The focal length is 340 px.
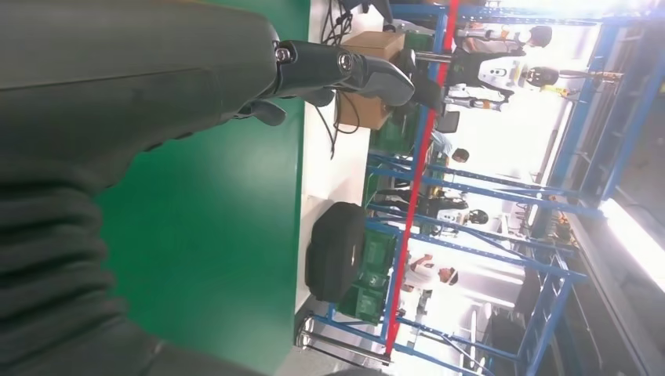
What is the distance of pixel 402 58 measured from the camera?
0.949 meters

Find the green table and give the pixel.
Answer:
[211,227]
